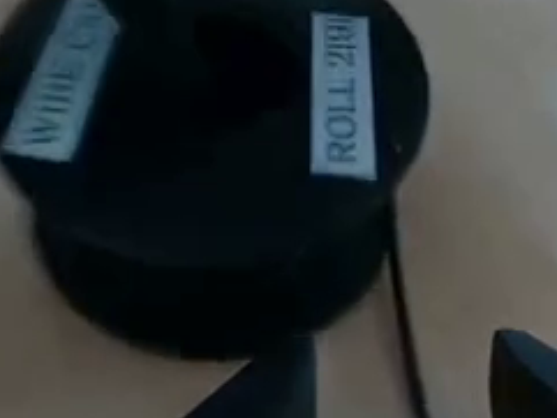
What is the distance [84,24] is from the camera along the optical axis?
123 mm

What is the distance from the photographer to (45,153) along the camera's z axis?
110mm

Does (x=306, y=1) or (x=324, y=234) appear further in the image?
(x=306, y=1)

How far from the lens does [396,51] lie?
12.3cm

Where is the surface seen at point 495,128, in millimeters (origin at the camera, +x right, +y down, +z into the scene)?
(48, -18, 162)

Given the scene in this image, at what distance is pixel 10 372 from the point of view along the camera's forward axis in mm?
128

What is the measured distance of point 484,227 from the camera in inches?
5.80

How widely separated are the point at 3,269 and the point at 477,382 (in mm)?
87

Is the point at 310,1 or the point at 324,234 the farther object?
the point at 310,1

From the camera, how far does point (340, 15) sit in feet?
0.418

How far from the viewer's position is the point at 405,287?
13.9 cm

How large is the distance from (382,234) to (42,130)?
2.54 inches

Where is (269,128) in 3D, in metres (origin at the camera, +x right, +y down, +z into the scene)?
(-0.001, -0.012, 0.114)

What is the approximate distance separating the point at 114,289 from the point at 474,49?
0.331ft

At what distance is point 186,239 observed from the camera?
0.341 ft

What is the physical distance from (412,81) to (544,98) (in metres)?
0.062

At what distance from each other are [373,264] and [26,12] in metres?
0.073

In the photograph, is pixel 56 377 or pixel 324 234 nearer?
pixel 324 234

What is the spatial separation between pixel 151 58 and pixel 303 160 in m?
0.028

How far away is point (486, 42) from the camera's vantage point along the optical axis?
0.177 metres

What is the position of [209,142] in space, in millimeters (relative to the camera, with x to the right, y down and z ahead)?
(-10, -10, 112)
